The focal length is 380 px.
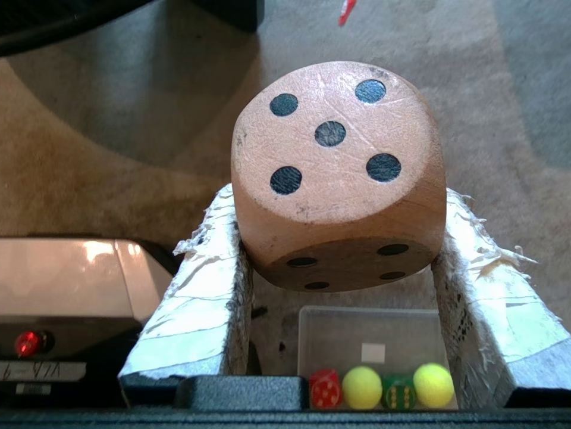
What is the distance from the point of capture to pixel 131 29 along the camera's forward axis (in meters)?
0.785

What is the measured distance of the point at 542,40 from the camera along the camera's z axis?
721mm

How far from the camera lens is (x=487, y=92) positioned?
28.12 inches

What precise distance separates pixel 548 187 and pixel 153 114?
2.492ft

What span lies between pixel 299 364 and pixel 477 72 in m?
0.640

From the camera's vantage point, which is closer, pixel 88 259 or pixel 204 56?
pixel 88 259

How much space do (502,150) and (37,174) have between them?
2.900ft

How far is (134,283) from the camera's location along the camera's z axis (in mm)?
441

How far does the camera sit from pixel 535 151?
2.276 feet

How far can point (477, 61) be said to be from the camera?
72.4 cm

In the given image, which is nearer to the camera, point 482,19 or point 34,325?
point 34,325

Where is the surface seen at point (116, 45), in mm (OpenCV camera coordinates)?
(-334, -334, 783)

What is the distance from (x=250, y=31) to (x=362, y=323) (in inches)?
23.36

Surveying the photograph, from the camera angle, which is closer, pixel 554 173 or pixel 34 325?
pixel 34 325

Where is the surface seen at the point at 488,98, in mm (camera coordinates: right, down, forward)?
(389, -221, 712)

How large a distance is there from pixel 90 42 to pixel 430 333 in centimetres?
85.8

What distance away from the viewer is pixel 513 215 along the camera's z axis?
2.235 feet

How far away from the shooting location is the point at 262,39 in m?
0.761

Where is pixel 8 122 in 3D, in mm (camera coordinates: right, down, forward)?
(-538, -179, 779)

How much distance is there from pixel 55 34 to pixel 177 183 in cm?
42.5

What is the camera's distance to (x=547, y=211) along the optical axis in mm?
678
